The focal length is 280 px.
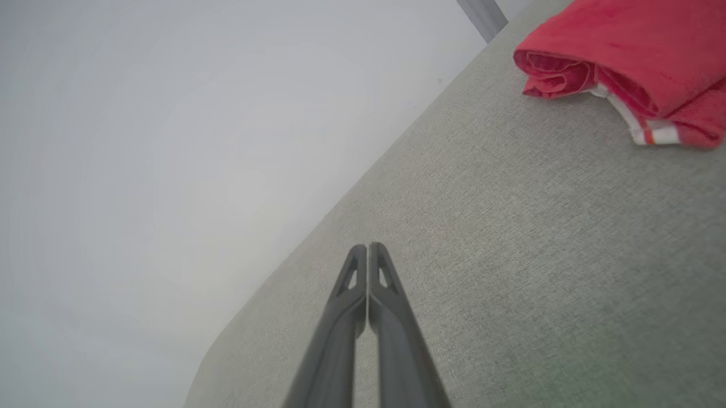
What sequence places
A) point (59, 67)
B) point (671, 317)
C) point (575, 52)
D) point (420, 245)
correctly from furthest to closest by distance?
point (59, 67), point (420, 245), point (575, 52), point (671, 317)

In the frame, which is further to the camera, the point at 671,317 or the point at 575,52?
the point at 575,52

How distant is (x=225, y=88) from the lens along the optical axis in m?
0.466

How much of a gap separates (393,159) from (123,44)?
0.445 m

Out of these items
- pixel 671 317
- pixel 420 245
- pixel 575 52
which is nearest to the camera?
pixel 671 317

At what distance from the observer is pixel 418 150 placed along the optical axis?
13.01 inches

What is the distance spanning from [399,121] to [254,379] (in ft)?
1.586

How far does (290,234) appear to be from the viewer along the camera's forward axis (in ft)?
1.955

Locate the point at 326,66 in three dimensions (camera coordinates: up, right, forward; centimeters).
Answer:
(24.5, -6.4, 48.7)

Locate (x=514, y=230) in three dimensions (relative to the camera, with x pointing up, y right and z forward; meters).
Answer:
(-0.017, 0.099, 0.179)

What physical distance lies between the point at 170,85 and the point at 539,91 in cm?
52.1

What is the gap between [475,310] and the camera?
174 millimetres

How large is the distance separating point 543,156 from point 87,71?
617mm

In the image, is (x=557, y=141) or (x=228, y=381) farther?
(x=228, y=381)

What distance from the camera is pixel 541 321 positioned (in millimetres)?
145

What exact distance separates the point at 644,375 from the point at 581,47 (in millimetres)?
170

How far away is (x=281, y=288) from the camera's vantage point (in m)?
0.443

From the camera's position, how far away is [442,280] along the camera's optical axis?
202 millimetres

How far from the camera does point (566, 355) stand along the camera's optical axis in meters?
0.131

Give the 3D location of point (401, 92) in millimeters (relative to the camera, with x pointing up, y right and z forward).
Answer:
(216, 74, 532)

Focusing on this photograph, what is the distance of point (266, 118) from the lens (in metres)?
0.500

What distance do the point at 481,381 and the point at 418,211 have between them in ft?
0.476

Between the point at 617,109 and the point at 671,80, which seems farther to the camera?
the point at 617,109
